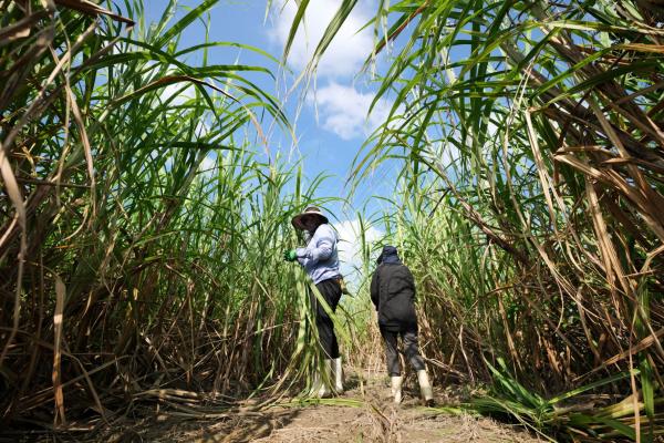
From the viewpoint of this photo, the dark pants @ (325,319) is 4.694 m away.
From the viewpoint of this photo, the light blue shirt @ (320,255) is 4.592 m away.
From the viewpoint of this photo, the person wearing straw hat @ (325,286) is 4.914 m away.
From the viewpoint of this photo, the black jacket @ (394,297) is 4.682 m away.
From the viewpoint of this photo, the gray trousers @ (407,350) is 4.573 m away.
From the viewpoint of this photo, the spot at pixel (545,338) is 3.267 m away.
